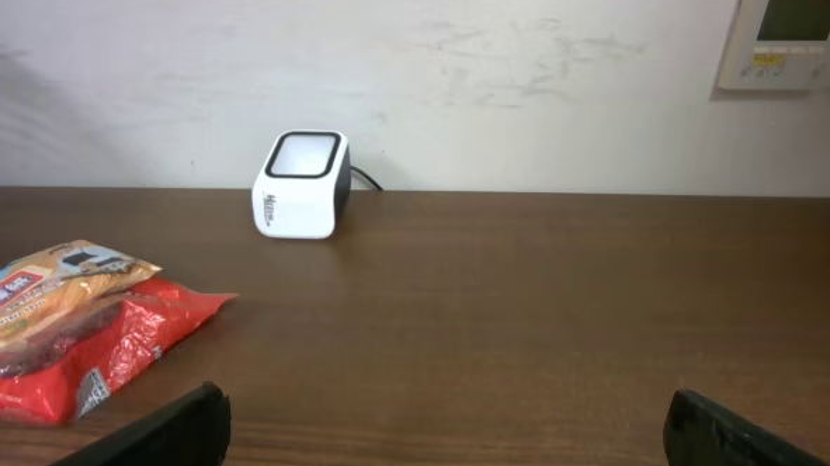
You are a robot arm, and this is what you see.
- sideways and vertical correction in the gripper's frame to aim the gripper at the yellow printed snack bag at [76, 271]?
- 30.3 cm left, 10.2 cm down.
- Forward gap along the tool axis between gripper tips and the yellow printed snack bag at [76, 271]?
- Approximately 25.1 cm.
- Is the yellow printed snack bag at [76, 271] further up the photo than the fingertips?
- Yes.
